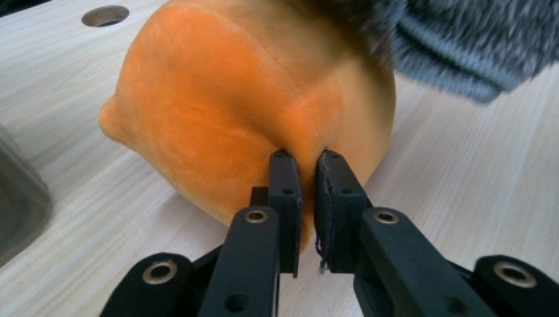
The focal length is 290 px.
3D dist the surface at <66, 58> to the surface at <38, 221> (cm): 17.9
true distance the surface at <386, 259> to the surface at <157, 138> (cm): 10.2
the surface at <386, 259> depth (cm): 5.8
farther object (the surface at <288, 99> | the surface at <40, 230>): surface at <40, 230>
